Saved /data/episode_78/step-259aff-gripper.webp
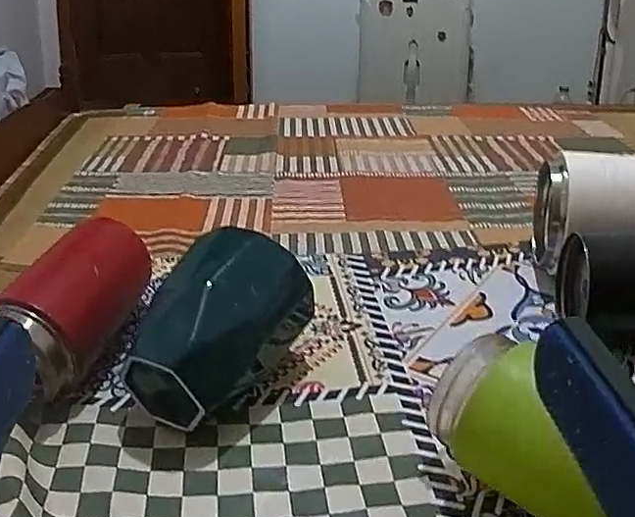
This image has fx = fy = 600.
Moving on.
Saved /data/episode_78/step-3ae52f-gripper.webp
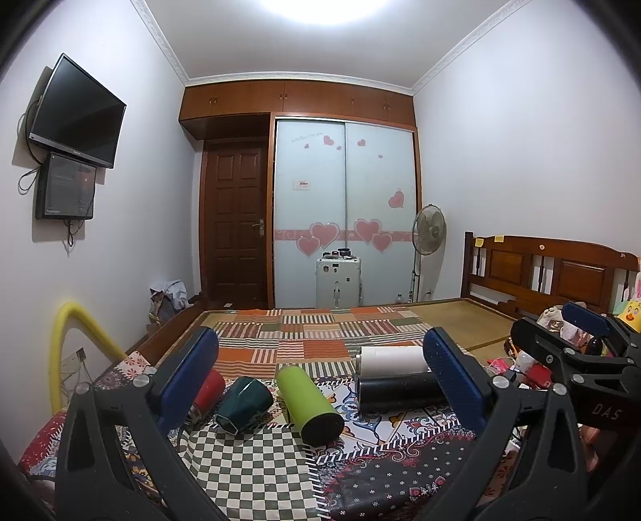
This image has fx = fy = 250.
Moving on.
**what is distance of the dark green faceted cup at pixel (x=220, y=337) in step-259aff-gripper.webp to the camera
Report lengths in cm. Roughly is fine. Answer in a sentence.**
The depth is 26cm.

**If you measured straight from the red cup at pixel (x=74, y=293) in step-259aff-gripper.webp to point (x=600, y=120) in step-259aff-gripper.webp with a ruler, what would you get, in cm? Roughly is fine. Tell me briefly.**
About 141cm, straight-line.

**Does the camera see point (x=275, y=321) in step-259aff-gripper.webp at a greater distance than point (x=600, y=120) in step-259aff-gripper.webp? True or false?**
false

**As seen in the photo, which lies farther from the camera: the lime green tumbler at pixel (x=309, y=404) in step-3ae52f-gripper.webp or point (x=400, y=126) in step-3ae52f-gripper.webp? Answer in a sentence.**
It would be point (x=400, y=126) in step-3ae52f-gripper.webp.

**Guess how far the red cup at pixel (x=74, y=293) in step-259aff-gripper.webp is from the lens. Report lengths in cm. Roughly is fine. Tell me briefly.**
Close to 28cm.

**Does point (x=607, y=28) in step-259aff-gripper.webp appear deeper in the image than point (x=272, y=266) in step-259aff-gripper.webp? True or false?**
true

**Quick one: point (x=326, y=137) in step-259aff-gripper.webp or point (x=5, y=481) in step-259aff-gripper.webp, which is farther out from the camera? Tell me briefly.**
Point (x=326, y=137) in step-259aff-gripper.webp.

